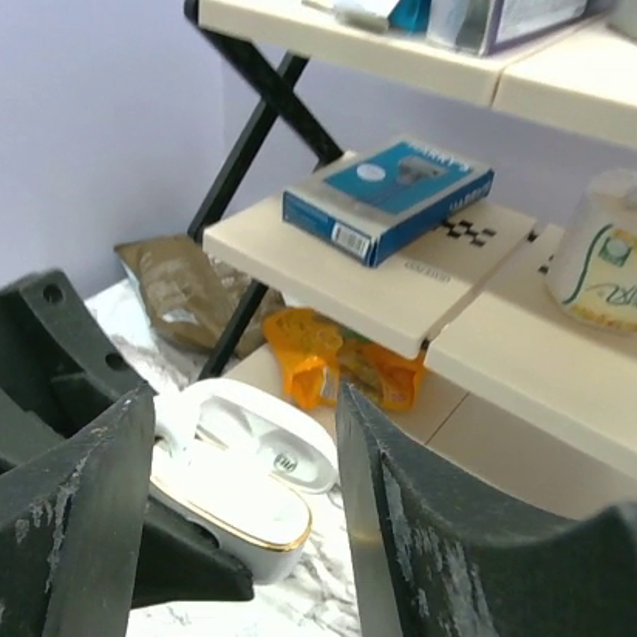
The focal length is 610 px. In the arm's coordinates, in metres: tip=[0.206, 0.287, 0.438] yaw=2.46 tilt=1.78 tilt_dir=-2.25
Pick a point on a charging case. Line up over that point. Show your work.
Charging case: at (231, 459)
Going straight down, the gripper lands at: (244, 500)
Offset right in the picture ~ -0.004 m
Offset up in the picture ~ 0.013 m
Picture right, in the arm's axes = (cos(yaw), sin(yaw)) = (cos(2.46), sin(2.46)) = (-0.777, 0.630)
Picture up, in the arm's axes = (-sin(yaw), cos(yaw)) = (-0.630, -0.777)
Move = offset right * picture right + offset up * picture up = -0.004 * (-0.777, 0.630) + 0.013 * (-0.630, -0.777) = (-0.005, -0.013) m
New position = tip + move = (0.206, 0.287) + (-0.005, -0.013) = (0.201, 0.274) m
Length of the move = sqrt((-0.005)**2 + (-0.013)**2) = 0.014 m
Lined up before the move (within 0.02 m)? 0.014 < 0.02, so yes
